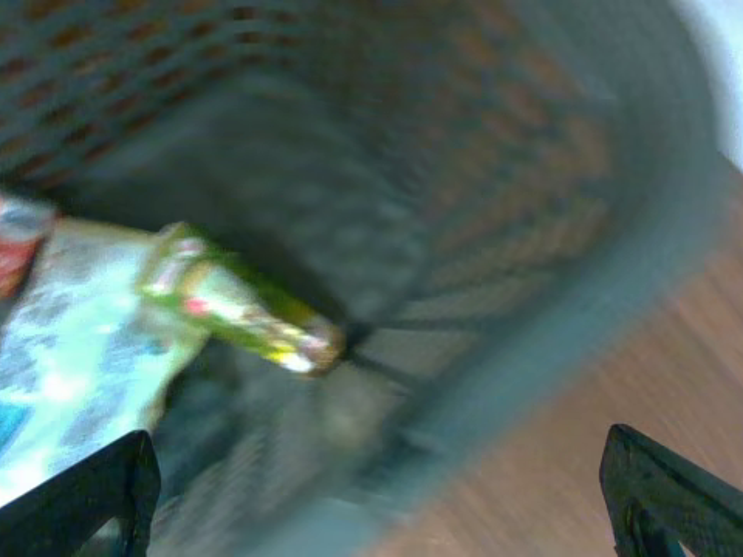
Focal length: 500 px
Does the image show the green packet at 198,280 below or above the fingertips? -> above
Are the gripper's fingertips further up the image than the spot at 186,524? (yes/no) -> yes
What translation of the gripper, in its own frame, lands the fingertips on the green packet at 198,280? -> left 11.6 cm, down 6.8 cm, forward 21.2 cm
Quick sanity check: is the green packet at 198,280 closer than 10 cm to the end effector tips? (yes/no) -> no
